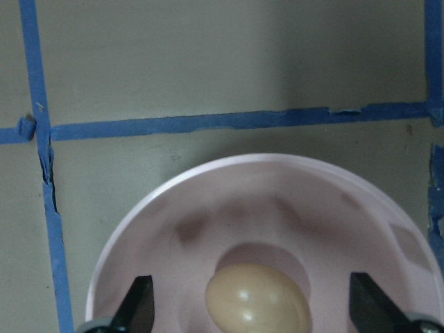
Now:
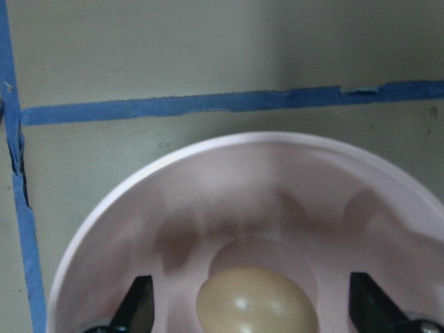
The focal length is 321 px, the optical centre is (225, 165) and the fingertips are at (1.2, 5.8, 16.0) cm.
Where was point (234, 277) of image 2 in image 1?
[236, 273]
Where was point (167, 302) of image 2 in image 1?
[179, 297]
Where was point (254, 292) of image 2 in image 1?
[254, 285]
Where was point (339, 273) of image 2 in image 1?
[328, 270]
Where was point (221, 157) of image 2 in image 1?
[227, 173]
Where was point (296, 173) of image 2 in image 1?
[291, 184]
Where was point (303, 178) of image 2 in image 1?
[297, 188]
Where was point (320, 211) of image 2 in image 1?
[312, 217]
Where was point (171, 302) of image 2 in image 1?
[182, 297]
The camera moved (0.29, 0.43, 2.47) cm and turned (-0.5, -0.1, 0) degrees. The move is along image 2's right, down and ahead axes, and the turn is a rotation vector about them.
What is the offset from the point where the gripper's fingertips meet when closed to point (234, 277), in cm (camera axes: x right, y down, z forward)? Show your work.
In image 1: (236, 273)
Lens distortion: small
Without the rotation = (236, 273) rotated by (0.5, 0.1, 0) degrees = (237, 270)
Parallax in y = 270 - 277 = -7 px, too small to triangulate
Depth ~ 14.9 cm
Right of the camera = (x - centre x) * depth / focal length = (234 - 225) * 14.9 / 321 = 0.4 cm
Down from the camera = (y - centre y) * depth / focal length = (277 - 165) * 14.9 / 321 = 5.2 cm
From the fingertips = (right, down, depth) - fingertips = (0.4, 5.2, 14.9) - (1.2, 5.8, 16.0) = (-0.8, -0.6, -1.1) cm
Between the fingers? yes
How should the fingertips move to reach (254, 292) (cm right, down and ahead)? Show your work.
In image 1: (254, 285)
Lens distortion: small
Without the rotation = (254, 285) rotated by (0.5, 0.1, 0) degrees = (254, 282)
Parallax in y = 282 - 292 = -10 px
Pixels from centre = 282 - 165 = 117 px
Depth = (focal length * move down - pixels from centre * move ahead) / parallax = (321 * 0.43 - 117 * 2.47) / (-10) = (138.03 - 288.99) / (-10) = -150.96 / (-10) = 15.1 cm
Right of the camera = (x - centre x) * depth / focal length = (254 - 225) * 15.1 / 321 = 1.4 cm
Down from the camera = (y - centre y) * depth / focal length = (292 - 165) * 15.1 / 321 = 6.0 cm
From the fingertips = (right, down, depth) - fingertips = (1.4, 6.0, 15.1) - (1.2, 5.8, 16.0) = (0.2, 0.2, -0.9) cm
Between the fingers? yes
